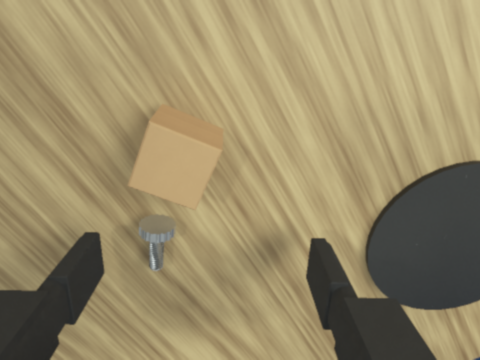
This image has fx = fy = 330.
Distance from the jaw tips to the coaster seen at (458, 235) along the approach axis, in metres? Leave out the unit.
0.022
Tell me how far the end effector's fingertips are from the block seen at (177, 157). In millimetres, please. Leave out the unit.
58
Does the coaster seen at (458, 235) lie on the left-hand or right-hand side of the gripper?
right
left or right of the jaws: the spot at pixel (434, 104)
right
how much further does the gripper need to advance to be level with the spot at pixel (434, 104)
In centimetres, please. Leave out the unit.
1.9
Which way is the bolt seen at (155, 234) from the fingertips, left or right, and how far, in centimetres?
left by 2.6
